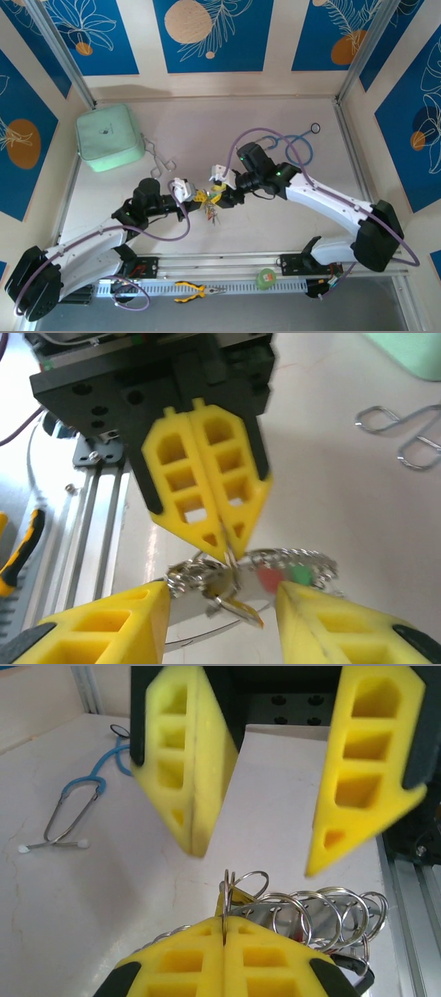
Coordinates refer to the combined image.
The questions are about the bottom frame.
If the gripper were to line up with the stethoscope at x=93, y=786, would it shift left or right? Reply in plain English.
Compared with the jaws, the stethoscope at x=93, y=786 is off to the left.
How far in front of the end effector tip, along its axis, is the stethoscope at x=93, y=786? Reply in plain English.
Along the gripper's pointing direction, the stethoscope at x=93, y=786 lies ahead of the fingertips by 37.3 centimetres.
